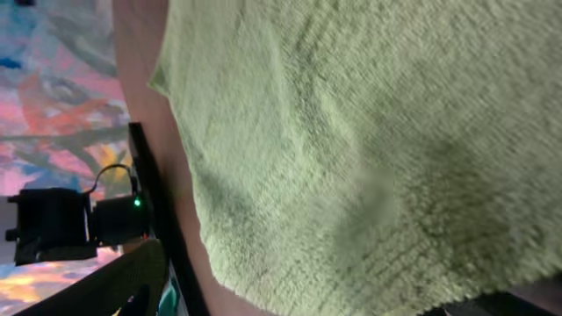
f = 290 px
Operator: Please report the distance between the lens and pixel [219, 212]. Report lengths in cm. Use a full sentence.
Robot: The depth of pixel [219, 212] is 20.3 centimetres.
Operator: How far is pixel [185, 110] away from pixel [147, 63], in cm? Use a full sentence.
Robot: From pixel [185, 110] to pixel [147, 63] it is 20.1 centimetres.
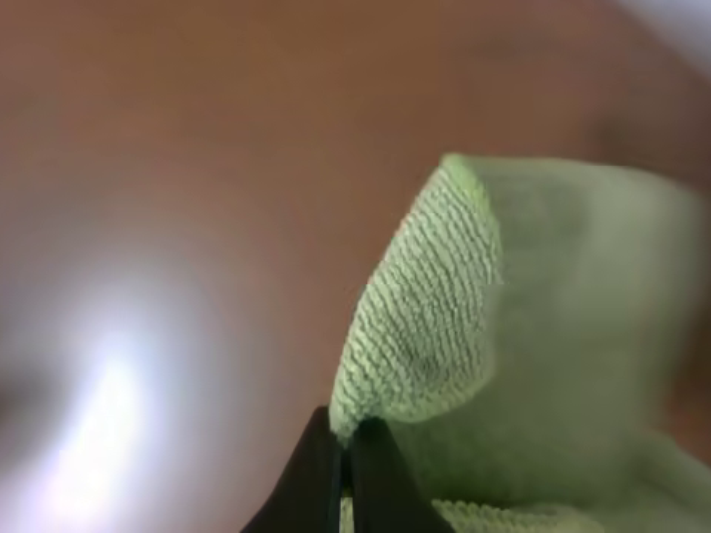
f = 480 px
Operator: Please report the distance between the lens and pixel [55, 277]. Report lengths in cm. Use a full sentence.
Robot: The depth of pixel [55, 277] is 31.6 centimetres.
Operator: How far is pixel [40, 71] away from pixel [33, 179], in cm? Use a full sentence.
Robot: From pixel [40, 71] to pixel [33, 179] it is 7.6 centimetres.
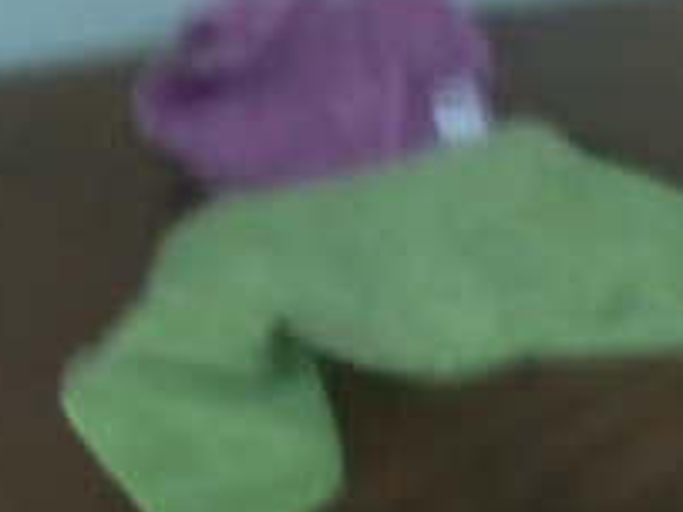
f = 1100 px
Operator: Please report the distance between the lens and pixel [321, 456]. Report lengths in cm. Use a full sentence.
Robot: The depth of pixel [321, 456] is 36.9 centimetres.
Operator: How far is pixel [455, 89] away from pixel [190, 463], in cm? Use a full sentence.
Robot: From pixel [455, 89] to pixel [190, 463] it is 23.1 centimetres.
